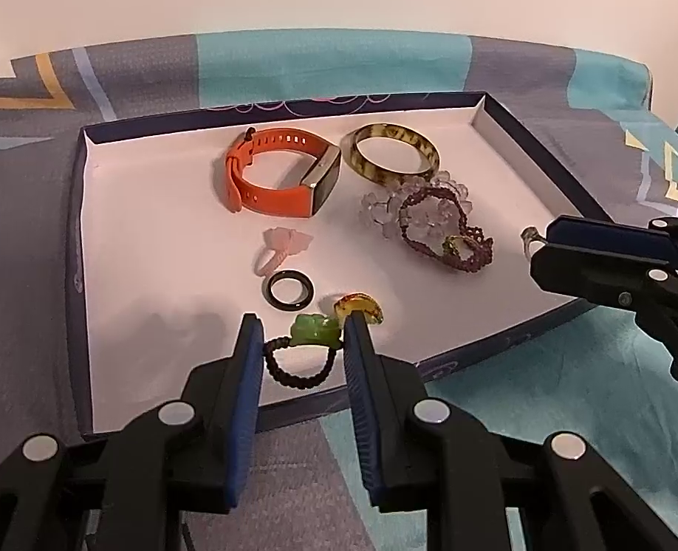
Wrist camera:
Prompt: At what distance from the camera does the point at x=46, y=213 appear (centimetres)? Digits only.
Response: 21.5

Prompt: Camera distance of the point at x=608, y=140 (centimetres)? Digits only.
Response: 38.6

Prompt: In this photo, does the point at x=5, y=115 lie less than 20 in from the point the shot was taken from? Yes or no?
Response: yes

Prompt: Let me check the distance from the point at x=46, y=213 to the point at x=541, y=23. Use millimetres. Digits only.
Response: 494

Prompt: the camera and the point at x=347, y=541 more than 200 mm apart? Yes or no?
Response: no

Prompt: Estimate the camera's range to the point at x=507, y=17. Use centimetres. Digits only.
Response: 38.4

